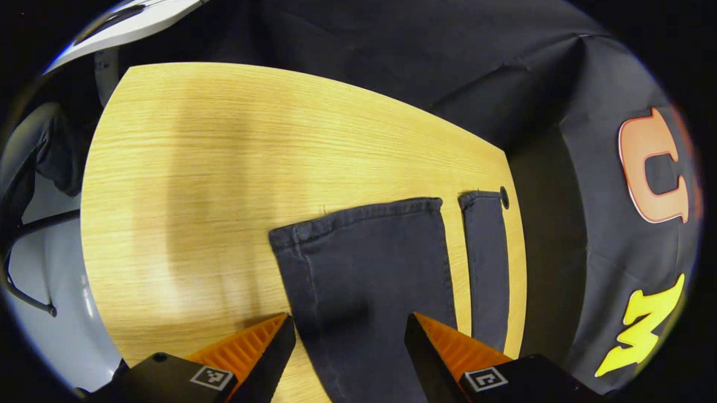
delta depth the surface at <424, 308> vs the surface at <333, 384>? Report lengths in centimetres. Leave out the unit.
Answer:
8.2
Depth comparison between the surface at <313, 205> and the surface at <215, 280>: which is farther?
Answer:
surface at <313, 205>
From the viewpoint of this shot, is the table at <195, 178> under 6 cm away?
Answer:
No
Depth comparison between the surface at <387, 72> and the surface at <191, 80>: which is farther?
Answer:
surface at <387, 72>
Give me the range from the camera to the surface at <475, 270>. Report lengths in centimetres. Leave out the unit.
Answer:
30.2
